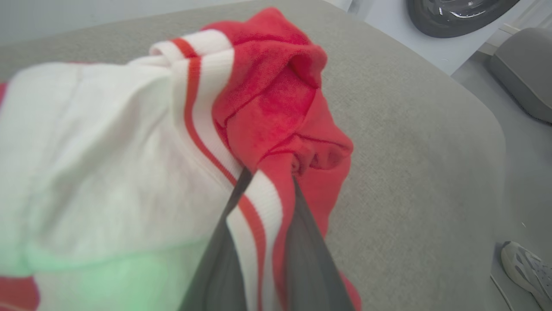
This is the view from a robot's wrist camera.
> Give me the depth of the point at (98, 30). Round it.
Estimated at 0.23 m.
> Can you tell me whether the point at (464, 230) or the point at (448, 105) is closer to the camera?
the point at (464, 230)
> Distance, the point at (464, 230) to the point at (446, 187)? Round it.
Roughly 0.04 m.
